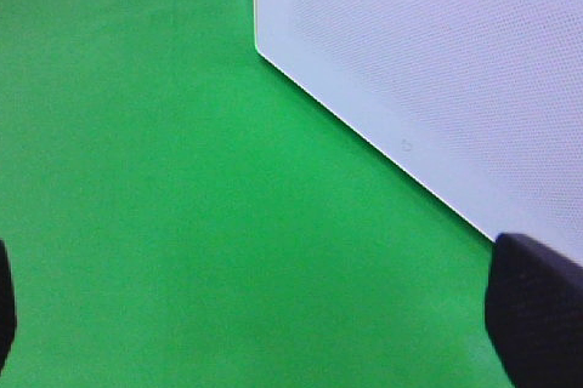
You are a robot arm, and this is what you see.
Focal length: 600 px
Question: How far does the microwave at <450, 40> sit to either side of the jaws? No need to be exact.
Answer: 5 inches right

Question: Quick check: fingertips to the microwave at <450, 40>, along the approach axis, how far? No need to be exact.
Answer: 9 inches

